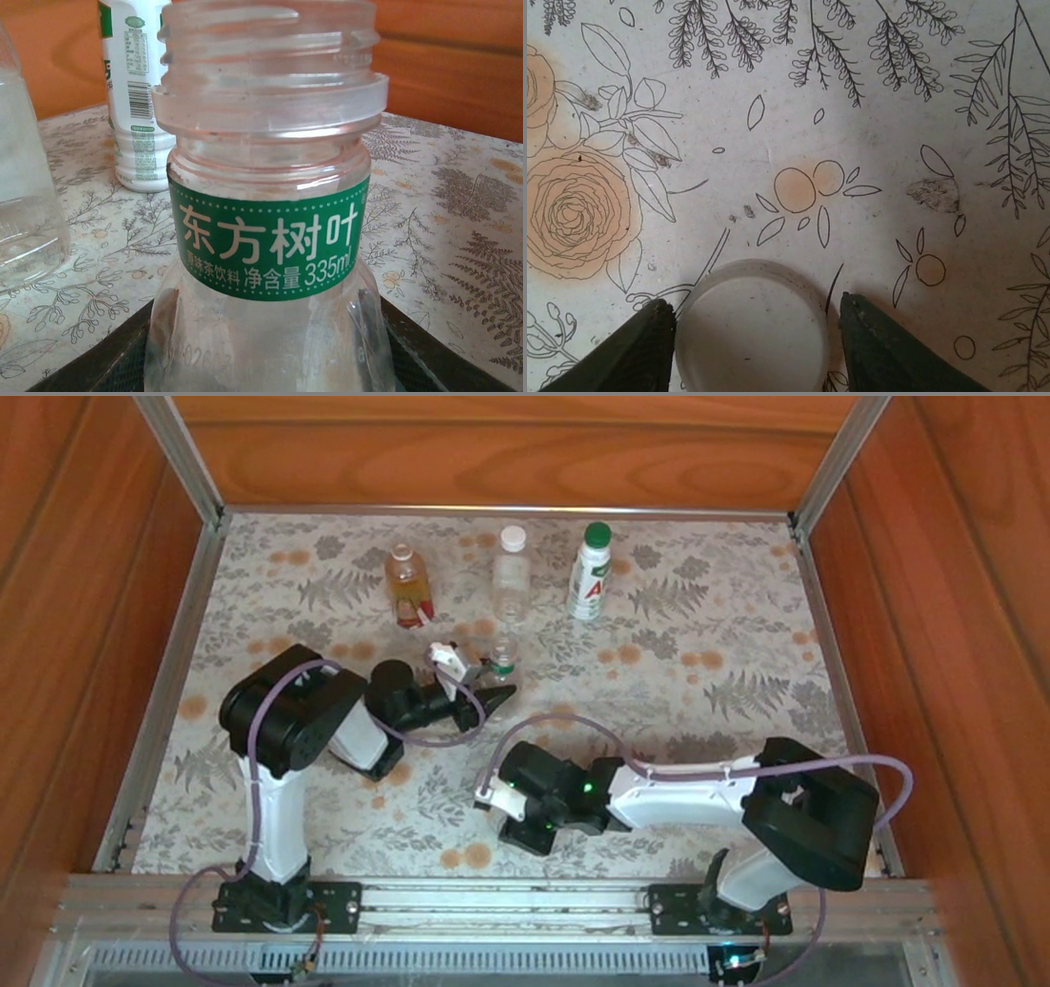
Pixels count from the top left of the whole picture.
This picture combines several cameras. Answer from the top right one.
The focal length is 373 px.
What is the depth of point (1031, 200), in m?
0.097
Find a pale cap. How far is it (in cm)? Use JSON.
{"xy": [753, 330], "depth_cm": 9.6}
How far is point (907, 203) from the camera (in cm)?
9.9
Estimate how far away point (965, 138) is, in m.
0.098
